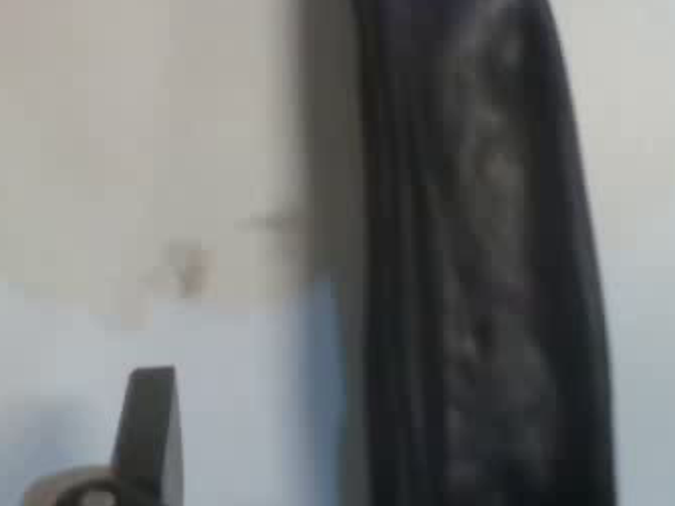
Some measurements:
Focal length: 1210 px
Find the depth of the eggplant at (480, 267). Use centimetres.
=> around 20.9 centimetres
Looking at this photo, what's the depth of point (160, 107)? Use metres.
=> around 0.231 metres
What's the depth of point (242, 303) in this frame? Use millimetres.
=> around 233 millimetres
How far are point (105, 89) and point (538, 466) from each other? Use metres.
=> around 0.104 metres
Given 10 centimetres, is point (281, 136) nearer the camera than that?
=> nope
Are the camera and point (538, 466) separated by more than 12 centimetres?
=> yep
